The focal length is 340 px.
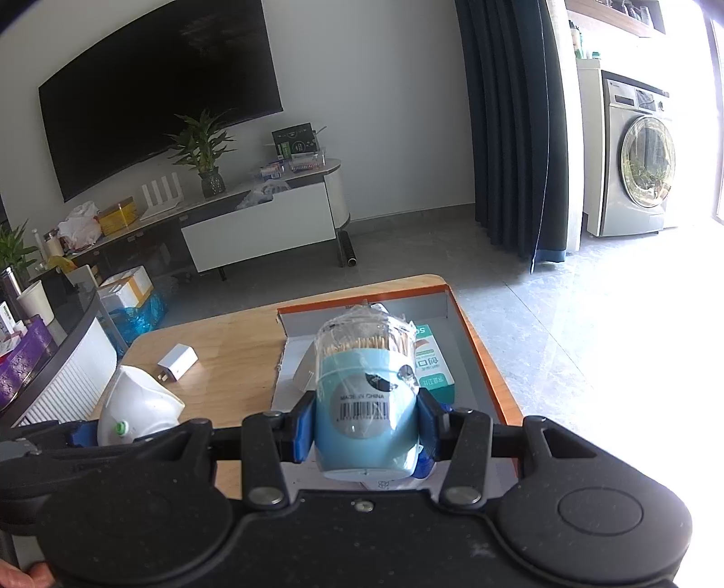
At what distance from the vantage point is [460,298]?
113.2 cm

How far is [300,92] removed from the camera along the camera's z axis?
1.28m

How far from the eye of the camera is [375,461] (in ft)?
0.34

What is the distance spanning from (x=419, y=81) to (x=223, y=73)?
906mm

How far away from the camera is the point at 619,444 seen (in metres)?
0.57

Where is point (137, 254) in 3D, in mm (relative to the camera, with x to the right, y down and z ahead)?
(-1036, -286, 1276)

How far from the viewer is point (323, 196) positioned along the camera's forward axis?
117.0 centimetres

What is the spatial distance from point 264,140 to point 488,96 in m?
1.02

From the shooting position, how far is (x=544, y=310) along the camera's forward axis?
1.00 meters

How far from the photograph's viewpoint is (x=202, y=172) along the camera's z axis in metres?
1.25

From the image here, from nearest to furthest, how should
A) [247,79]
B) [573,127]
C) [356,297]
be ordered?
[356,297]
[573,127]
[247,79]

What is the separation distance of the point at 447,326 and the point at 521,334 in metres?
0.64

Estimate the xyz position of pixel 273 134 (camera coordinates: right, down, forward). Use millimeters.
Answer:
(-410, -834, 1342)

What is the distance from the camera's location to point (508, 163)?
44.43 inches

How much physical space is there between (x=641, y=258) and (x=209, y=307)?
78.89 inches

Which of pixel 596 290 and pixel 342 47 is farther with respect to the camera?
pixel 342 47
